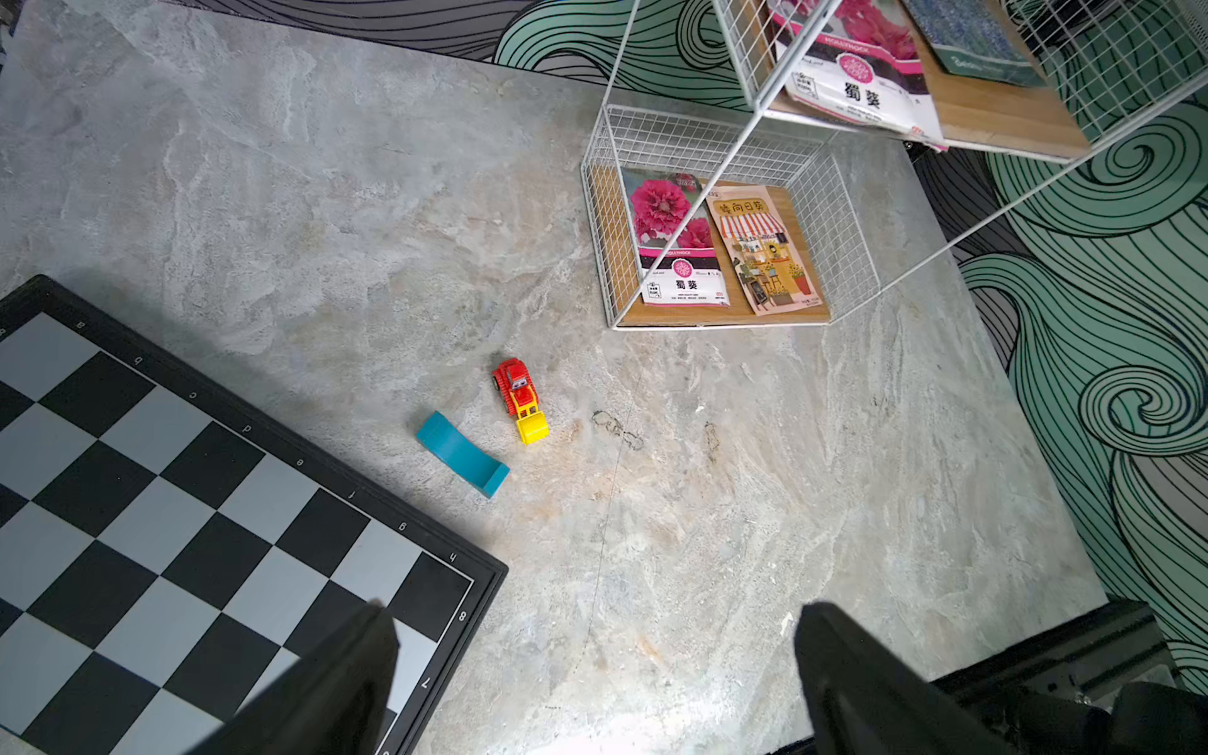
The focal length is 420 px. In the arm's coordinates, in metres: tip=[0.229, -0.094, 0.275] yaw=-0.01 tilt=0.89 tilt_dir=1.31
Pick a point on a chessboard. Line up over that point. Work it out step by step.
Chessboard: pixel (195, 543)
Spot straight below the gripper: (500, 586)
Error right in the image: about -0.188 m
Error up in the image: about 0.024 m
Image right, in the arm's axes = (cos(yaw), sin(yaw)) = (cos(-0.01), sin(-0.01)) = (1.000, -0.010)
Image up, in the arm's axes = (-sin(yaw), cos(yaw)) = (0.010, 1.000)
Move = error right * image right + error up * image up = -0.188 * (1.000, -0.010) + 0.024 * (0.010, 1.000) = (-0.188, 0.026) m
Target = tip + move = (0.229, -0.094) + (-0.188, 0.026) = (0.041, -0.068) m
Length of the move = sqrt((-0.188)^2 + 0.026^2) = 0.190 m
Lined up before moving (within 0.02 m)? 0.190 >= 0.02, so no
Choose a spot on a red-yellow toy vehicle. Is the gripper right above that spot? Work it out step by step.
Red-yellow toy vehicle: pixel (513, 381)
Spot straight below the gripper: (500, 586)
Error right in the image: about -0.002 m
Error up in the image: about 0.151 m
Image right, in the arm's axes = (cos(yaw), sin(yaw)) = (cos(-0.01), sin(-0.01)) = (1.000, -0.010)
Image up, in the arm's axes = (-sin(yaw), cos(yaw)) = (0.010, 1.000)
Move = error right * image right + error up * image up = -0.002 * (1.000, -0.010) + 0.151 * (0.010, 1.000) = (0.000, 0.151) m
Target = tip + move = (0.229, -0.094) + (0.000, 0.151) = (0.229, 0.057) m
Length of the move = sqrt(0.000^2 + 0.151^2) = 0.151 m
Lined up (within 0.02 m)? 0.151 >= 0.02, so no
